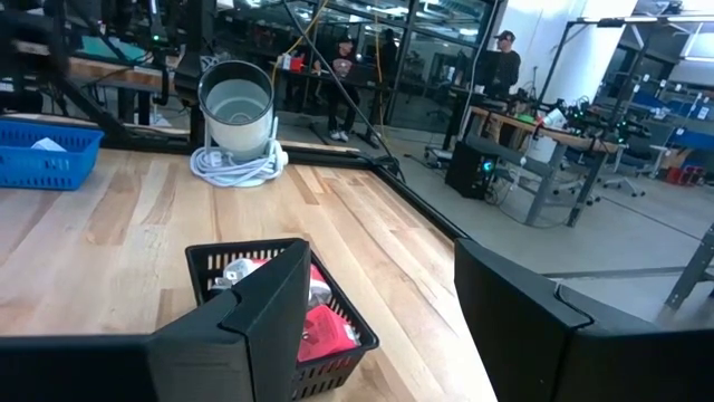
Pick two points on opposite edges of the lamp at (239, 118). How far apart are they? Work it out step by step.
Actual span ≈ 19.9 cm
Edge pixels: (239, 61), (239, 185)
Span in pixels = 185 - 61 = 124 px
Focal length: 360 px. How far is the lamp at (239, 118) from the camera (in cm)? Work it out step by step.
Depth = focal length * actual span / span in pixels = 360 * 19.9 / 124 = 57.8 cm
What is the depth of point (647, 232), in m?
3.446
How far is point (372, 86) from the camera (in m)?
3.860
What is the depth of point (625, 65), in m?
3.413
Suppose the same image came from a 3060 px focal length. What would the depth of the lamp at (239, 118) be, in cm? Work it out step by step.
Depth = focal length * actual span / span in pixels = 3060 * 19.9 / 124 = 491.1 cm
